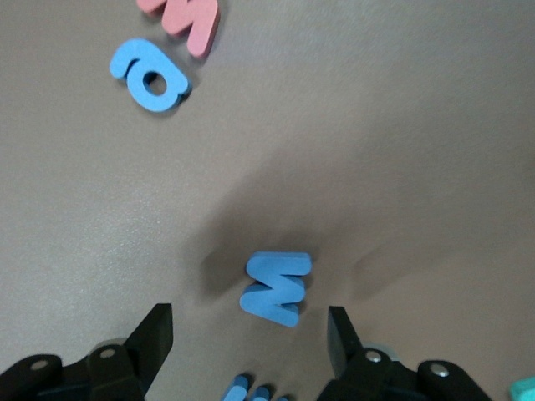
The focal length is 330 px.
Sideways distance, fingertips to the blue zigzag letter at (272,301)? -> Right 1.1 centimeters
